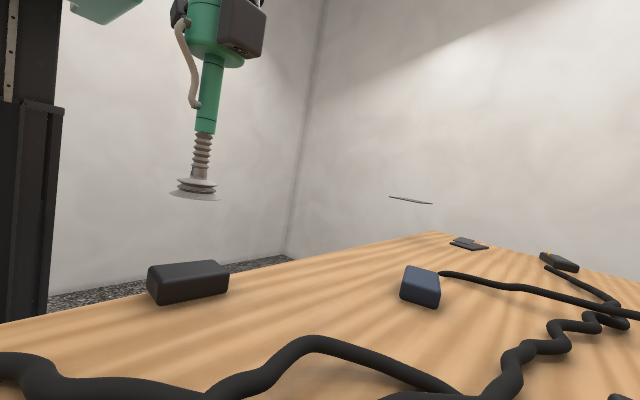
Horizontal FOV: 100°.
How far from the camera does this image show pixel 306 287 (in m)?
0.347

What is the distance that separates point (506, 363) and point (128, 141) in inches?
73.82

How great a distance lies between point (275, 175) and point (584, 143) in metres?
2.086

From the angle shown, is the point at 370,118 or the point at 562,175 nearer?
the point at 562,175

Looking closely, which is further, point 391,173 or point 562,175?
point 391,173

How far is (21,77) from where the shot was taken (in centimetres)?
51.0

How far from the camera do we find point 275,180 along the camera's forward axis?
2484mm

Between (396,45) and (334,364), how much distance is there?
236.4 cm

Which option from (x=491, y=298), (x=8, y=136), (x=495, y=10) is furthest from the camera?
(x=495, y=10)

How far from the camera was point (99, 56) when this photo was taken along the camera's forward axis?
1377mm

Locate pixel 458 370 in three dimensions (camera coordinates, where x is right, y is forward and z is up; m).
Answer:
(0.120, 0.234, -0.147)

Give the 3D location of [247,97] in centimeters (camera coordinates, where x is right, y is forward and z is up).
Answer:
(-55.9, 208.8, 79.1)

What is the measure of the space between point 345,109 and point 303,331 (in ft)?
7.548

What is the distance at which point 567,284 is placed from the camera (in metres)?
0.602

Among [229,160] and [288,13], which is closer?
[229,160]

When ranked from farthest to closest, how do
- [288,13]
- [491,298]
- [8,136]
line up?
1. [288,13]
2. [8,136]
3. [491,298]

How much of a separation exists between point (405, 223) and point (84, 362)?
6.530 ft

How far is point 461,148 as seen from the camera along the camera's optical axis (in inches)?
70.54

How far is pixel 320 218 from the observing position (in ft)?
8.136

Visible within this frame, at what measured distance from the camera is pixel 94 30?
1344 millimetres

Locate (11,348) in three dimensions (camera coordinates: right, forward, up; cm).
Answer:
(-20.0, 17.6, -9.6)

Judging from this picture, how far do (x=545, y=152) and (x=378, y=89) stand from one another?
47.17 inches

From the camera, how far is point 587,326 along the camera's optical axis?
1.092ft
